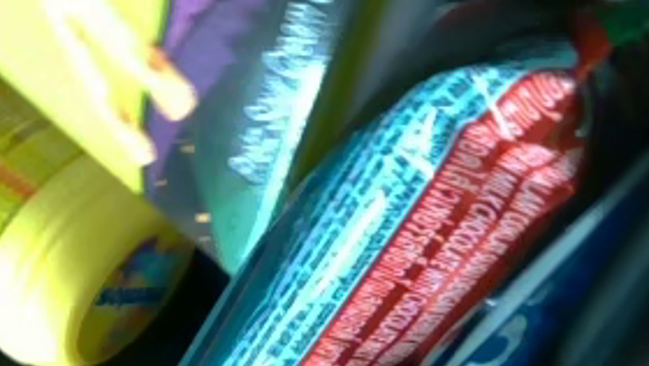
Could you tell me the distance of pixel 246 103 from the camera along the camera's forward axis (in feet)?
0.27

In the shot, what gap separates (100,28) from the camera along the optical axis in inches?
3.61

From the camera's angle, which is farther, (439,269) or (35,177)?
(35,177)

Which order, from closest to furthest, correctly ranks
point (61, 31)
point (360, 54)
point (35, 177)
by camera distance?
point (360, 54) < point (61, 31) < point (35, 177)

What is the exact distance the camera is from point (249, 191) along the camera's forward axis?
8.7 cm

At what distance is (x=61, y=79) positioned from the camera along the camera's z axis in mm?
100

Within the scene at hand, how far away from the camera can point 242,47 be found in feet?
0.26

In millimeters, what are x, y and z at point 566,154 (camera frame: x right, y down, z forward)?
(24, -3, 73)

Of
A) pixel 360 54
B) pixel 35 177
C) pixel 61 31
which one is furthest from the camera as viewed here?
pixel 35 177

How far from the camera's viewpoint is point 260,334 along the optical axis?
9.0 centimetres

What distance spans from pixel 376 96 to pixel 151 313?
13.5cm

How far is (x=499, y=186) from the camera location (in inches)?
2.96

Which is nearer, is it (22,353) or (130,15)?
(130,15)

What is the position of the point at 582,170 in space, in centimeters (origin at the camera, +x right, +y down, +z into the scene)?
(2.7, -0.1, 7.7)

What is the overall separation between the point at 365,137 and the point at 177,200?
0.03 metres

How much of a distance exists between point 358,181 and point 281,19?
18 millimetres

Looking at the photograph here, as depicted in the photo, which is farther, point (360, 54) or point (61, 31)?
point (61, 31)

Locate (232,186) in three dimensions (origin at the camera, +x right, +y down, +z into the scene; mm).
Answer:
(-10, 0, 88)

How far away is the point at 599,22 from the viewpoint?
0.08m

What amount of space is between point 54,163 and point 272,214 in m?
0.10

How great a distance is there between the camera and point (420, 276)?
81 millimetres

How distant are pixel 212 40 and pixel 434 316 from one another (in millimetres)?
39

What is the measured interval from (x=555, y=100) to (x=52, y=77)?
0.216 ft
